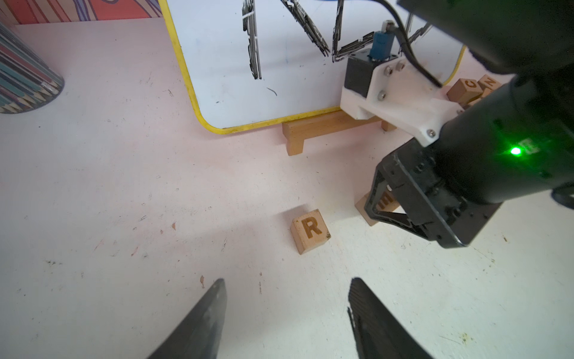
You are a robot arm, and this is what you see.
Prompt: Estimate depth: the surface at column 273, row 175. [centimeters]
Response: The camera sees the surface at column 273, row 175 at a depth of 25.0 centimeters.

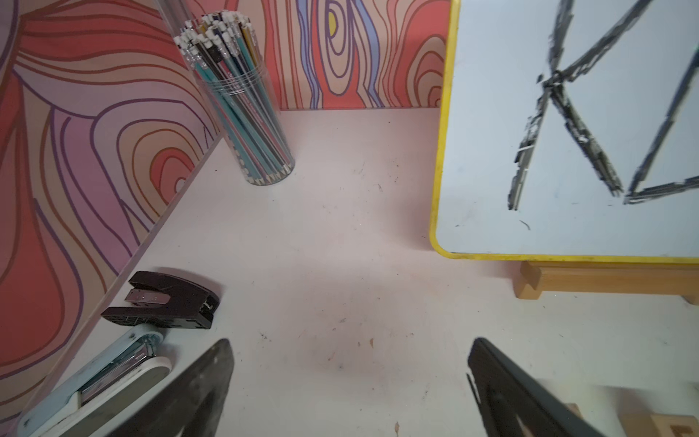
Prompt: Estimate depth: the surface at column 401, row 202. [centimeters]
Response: The camera sees the surface at column 401, row 202 at a depth of 33.2 centimeters.

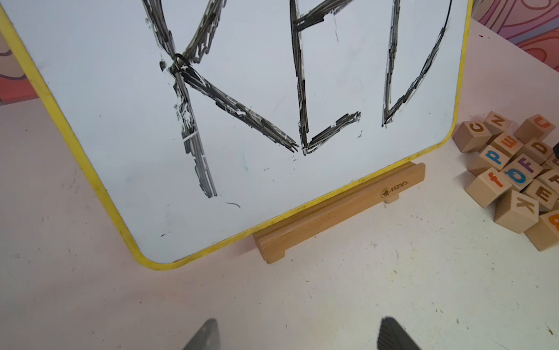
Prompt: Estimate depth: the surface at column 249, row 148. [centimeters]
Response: The camera sees the surface at column 249, row 148 at a depth of 20.9 centimeters.

